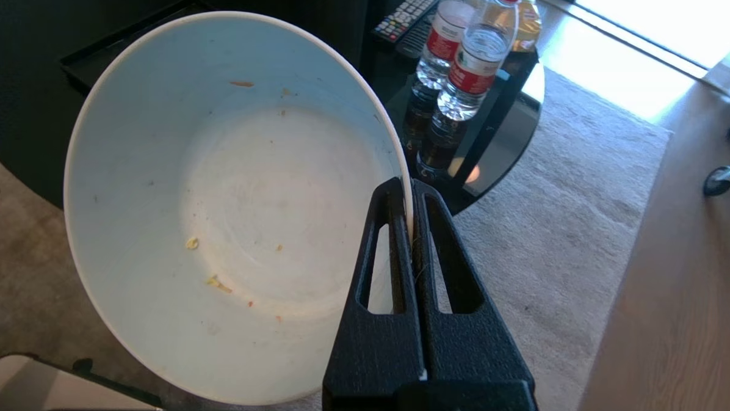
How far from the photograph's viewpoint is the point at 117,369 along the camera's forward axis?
0.75 meters

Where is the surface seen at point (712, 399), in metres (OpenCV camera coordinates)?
(0.802, 0.446, 0.882)

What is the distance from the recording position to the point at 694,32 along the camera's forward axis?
5.106ft

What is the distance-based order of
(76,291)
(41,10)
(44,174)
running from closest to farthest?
(44,174), (41,10), (76,291)

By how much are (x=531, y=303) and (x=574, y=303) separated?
0.12 meters

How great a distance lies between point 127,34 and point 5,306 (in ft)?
1.98

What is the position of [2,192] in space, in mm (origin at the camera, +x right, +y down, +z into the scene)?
(-822, -31, 904)

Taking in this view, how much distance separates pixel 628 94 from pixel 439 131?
126.0 centimetres

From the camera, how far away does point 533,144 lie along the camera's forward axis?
1226mm

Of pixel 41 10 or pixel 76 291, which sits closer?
pixel 41 10

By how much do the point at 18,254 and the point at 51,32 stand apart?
0.51 meters

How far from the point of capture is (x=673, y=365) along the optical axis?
913 mm

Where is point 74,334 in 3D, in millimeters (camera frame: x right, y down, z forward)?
(-570, 253, 777)

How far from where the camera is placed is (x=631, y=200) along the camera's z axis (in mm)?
1160

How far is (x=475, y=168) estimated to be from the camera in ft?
1.83

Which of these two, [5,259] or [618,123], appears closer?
[5,259]

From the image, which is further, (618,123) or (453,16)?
(618,123)

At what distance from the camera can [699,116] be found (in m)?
1.44

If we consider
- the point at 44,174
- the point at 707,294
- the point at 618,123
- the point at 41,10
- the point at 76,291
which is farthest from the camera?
the point at 618,123

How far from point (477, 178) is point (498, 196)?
59.1 centimetres

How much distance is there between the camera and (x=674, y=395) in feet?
2.87

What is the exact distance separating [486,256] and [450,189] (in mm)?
516

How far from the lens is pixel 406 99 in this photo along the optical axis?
0.62 m
